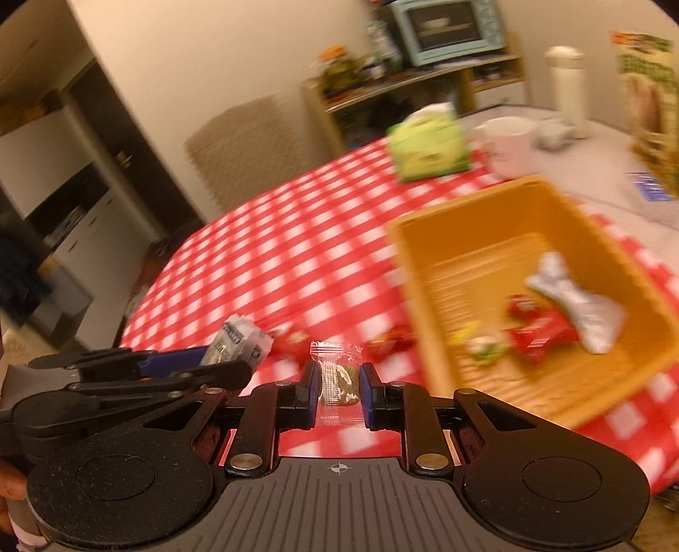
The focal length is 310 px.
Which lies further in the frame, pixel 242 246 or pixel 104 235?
pixel 104 235

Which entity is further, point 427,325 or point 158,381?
point 427,325

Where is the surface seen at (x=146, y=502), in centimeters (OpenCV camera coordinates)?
(-3.4, 3.7, 3.9)

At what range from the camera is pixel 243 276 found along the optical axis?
1.727ft

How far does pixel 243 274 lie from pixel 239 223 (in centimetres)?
20.8

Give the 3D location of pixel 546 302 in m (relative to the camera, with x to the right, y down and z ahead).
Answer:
(0.214, 0.009, 0.276)

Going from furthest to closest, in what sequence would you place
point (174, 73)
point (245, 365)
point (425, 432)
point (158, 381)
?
point (174, 73) > point (245, 365) > point (158, 381) > point (425, 432)

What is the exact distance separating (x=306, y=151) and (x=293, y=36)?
1.894 feet

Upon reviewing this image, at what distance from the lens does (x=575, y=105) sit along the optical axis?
0.398 metres

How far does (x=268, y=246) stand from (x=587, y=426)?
534 millimetres

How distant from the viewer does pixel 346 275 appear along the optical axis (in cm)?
42.2

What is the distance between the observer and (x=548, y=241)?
12.58 inches

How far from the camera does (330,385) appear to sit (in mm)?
129

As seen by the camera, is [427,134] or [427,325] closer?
[427,325]

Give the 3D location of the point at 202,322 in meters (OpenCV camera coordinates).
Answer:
(-0.223, 0.046, 0.486)

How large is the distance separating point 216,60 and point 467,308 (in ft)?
4.678

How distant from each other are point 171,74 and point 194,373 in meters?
1.492

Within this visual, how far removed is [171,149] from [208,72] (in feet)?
1.334

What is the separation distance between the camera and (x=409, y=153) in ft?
1.580

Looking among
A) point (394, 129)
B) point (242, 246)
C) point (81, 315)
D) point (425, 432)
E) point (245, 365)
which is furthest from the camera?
point (81, 315)

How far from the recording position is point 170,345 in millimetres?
482

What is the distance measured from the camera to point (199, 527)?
3.7 cm

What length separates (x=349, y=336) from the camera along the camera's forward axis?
0.354 metres
